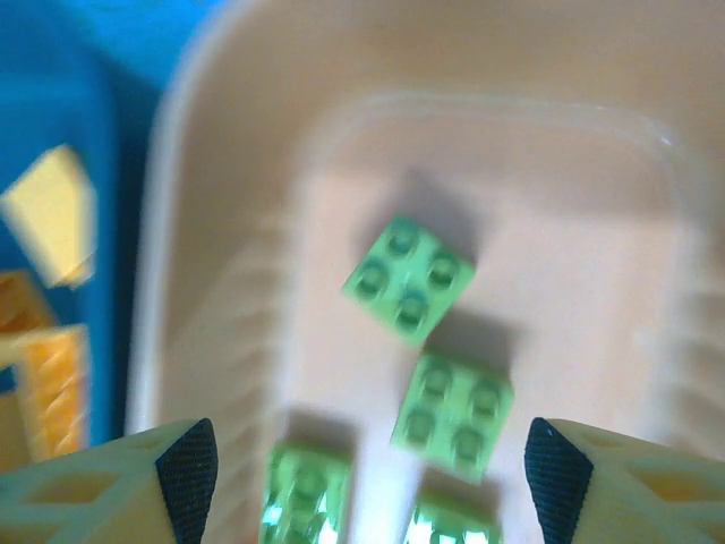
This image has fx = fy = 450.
Query: camera to the tray floor located at column 566, row 261 distance pls
I need it in m. Leave out the unit.
Result: 0.148
Query: How far into the scene is the spot at pixel column 130, row 92, counting from the camera? I need it in m. Leave out the unit.
Result: 0.132
Query: Give the 3D distance separating the spot at pixel column 240, row 205 and the tray floor located at column 566, row 261. I need it in m. Leave out the unit.
Result: 0.107
Query: Compare the depth of the spot at pixel column 257, row 247 and the spot at pixel column 17, row 142. Which is farther?
Result: spot at pixel column 17, row 142
